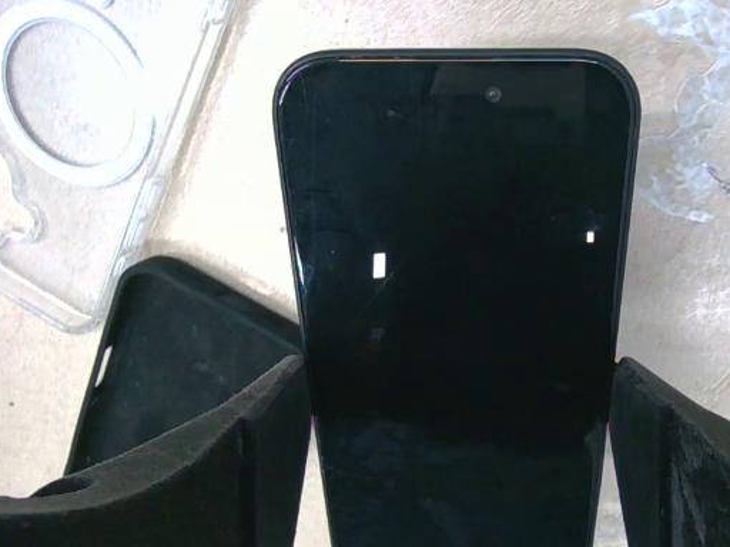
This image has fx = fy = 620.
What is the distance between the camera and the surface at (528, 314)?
about 5.2 inches
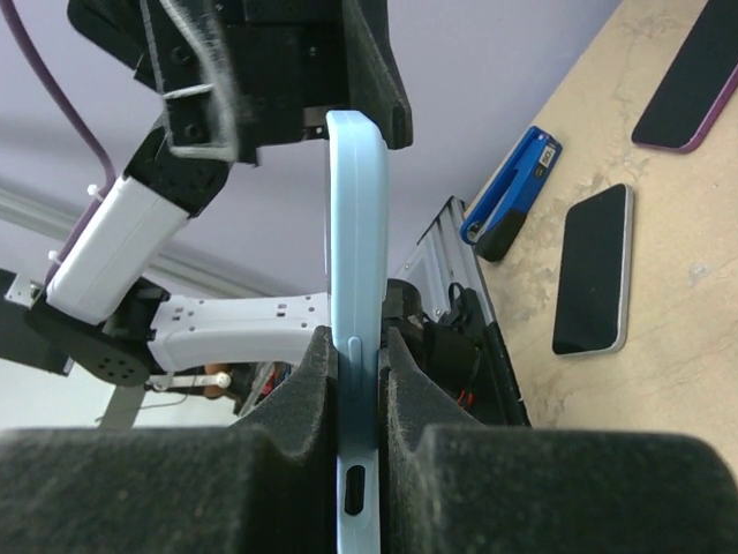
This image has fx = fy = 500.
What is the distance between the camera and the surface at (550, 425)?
about 16.1 inches
